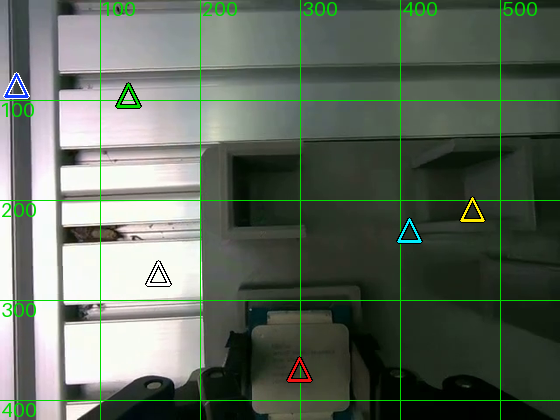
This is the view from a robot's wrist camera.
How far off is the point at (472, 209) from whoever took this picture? ~171mm
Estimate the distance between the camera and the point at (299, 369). ~144mm
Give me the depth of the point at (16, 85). ~177mm
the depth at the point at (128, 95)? ~178mm
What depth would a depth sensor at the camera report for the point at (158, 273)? ~176mm
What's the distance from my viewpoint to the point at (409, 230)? ~175mm
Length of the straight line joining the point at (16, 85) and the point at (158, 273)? ~122mm
